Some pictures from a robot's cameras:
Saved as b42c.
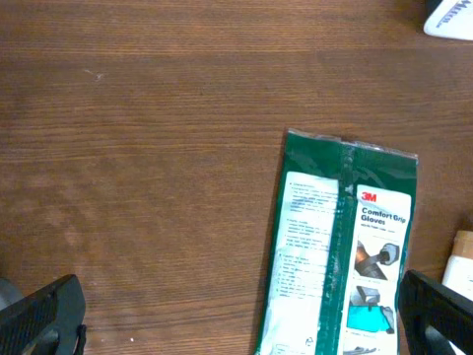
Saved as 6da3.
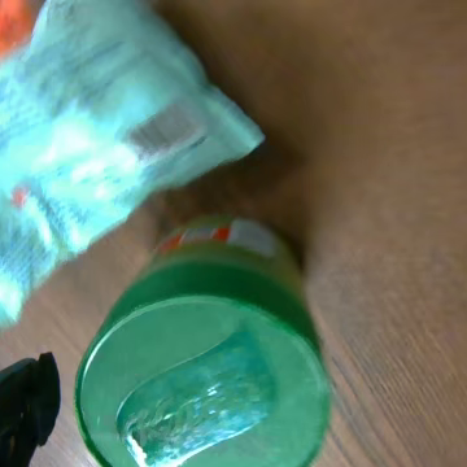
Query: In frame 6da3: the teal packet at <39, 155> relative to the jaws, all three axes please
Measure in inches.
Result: To get to the teal packet at <39, 155>: 3 inches to the left, 1 inch up and 2 inches forward.
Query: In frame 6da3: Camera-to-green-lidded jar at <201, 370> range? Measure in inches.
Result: The camera is 4 inches from the green-lidded jar at <201, 370>.
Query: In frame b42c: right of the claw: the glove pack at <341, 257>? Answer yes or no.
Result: yes
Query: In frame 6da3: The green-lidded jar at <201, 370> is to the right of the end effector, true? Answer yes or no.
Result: no
